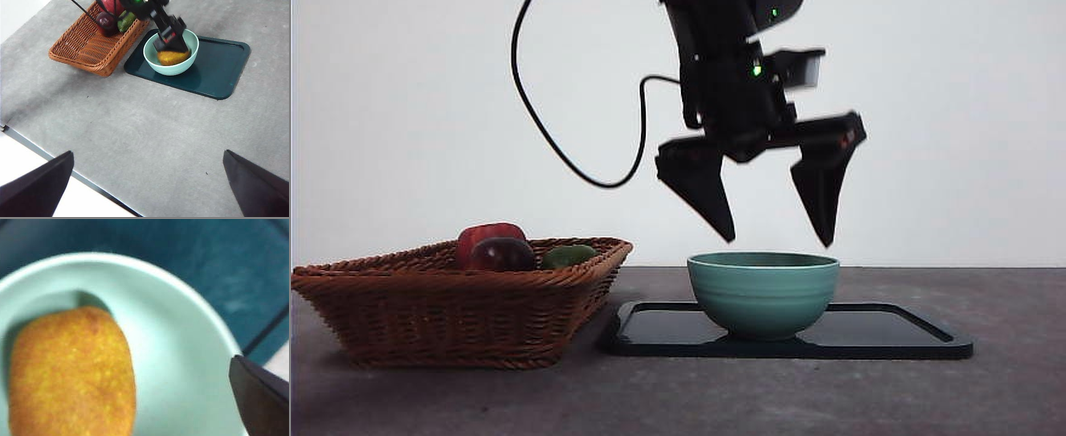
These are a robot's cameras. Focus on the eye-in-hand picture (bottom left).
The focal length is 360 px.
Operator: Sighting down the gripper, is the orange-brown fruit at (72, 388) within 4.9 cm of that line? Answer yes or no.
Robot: yes
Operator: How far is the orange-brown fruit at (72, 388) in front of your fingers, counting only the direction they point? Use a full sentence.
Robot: To be level with the orange-brown fruit at (72, 388), the gripper must still advance 1.8 cm.
